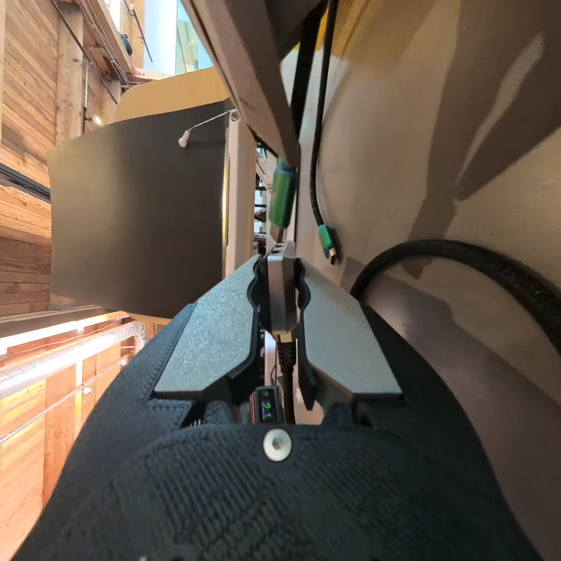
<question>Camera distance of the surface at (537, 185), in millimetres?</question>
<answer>72 millimetres</answer>
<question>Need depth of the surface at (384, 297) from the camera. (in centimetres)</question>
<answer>14.3 centimetres</answer>
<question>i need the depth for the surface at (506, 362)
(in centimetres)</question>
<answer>7.9 centimetres</answer>
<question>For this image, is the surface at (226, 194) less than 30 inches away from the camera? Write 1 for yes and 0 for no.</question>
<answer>1</answer>
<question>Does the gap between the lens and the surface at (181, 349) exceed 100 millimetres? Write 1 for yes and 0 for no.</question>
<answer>0</answer>
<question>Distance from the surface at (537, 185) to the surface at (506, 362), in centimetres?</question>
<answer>5.7 centimetres</answer>
